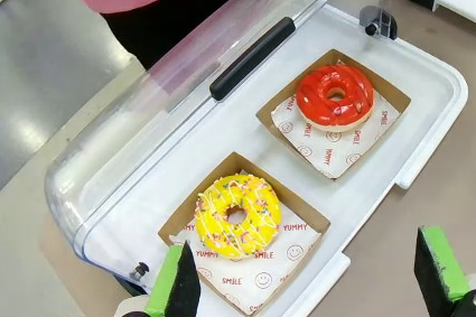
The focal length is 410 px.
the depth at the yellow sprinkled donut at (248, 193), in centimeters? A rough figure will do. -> 43
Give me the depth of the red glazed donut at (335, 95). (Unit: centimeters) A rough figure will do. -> 50
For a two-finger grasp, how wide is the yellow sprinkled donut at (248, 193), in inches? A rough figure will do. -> 4
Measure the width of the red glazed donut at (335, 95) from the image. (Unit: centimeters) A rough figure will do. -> 9
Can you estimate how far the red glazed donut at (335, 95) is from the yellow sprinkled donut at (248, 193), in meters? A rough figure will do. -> 0.16
